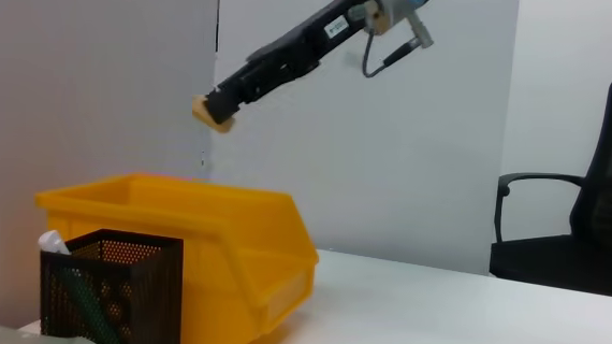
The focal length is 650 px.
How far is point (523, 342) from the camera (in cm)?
62.1
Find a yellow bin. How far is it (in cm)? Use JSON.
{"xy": [263, 264], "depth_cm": 63.5}
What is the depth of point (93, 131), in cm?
69.5
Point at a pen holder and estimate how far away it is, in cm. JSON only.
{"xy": [111, 292], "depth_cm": 43.3}
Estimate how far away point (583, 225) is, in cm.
221.2
